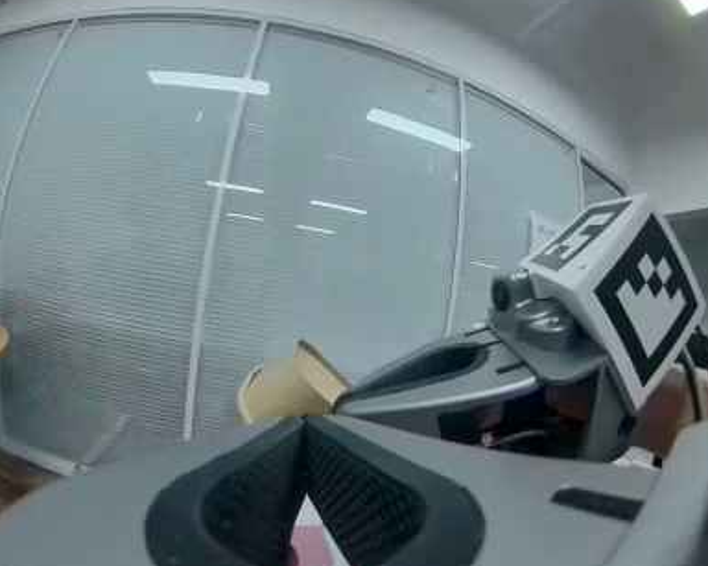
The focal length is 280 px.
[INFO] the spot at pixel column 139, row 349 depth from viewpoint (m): 0.89
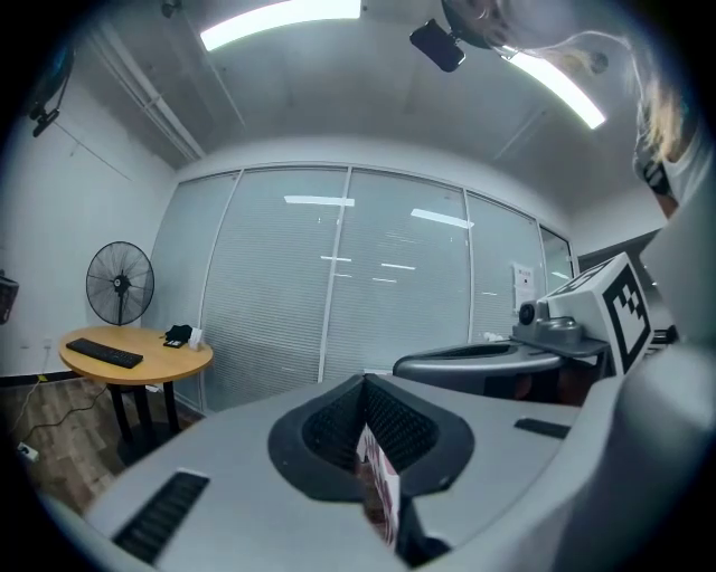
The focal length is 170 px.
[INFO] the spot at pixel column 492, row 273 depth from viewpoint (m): 1.23
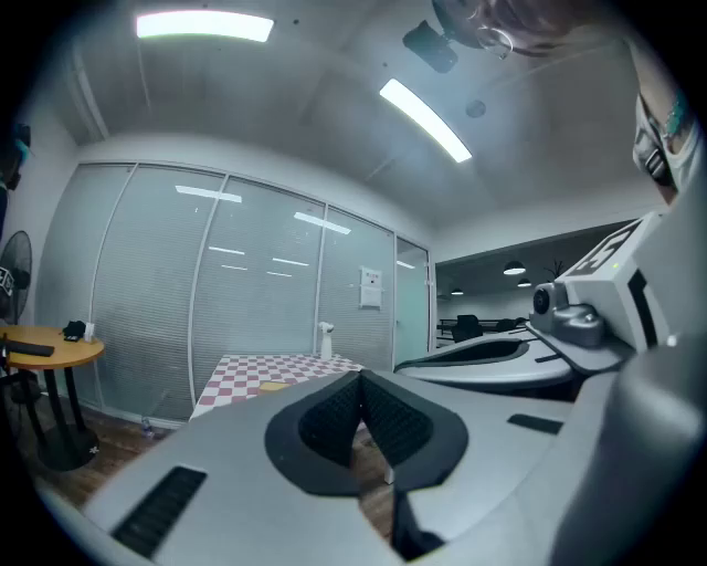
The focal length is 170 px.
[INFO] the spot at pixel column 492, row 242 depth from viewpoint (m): 2.09
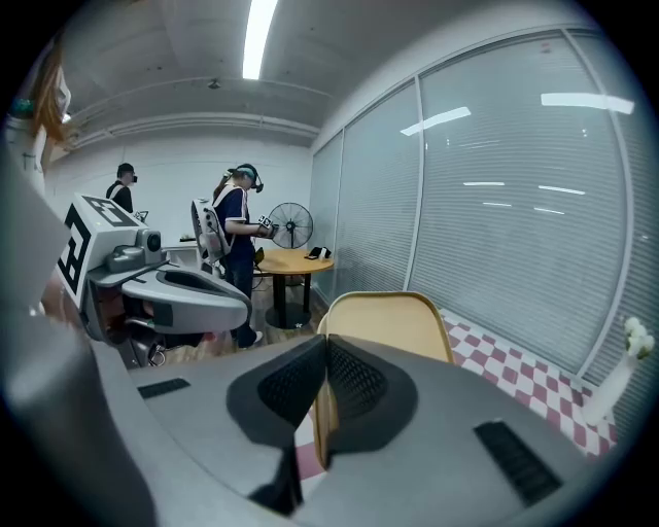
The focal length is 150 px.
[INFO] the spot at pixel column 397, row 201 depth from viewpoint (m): 1.03
